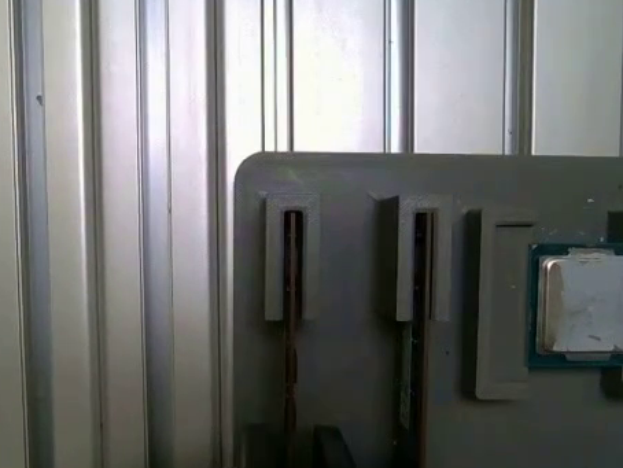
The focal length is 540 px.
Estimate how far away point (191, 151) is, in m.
0.173
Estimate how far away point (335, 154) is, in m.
0.168
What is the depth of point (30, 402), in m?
0.177
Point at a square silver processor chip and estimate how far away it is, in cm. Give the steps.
Pixel: (590, 297)
Endpoints: (588, 355), (592, 248)
Size in pixels = √((592 - 588)² + (355 - 248)²) = 107 px
True size ≈ 3.2 cm
Depth = focal length · true size / size in pixels = 540 · 3.2 / 107 = 16.1 cm
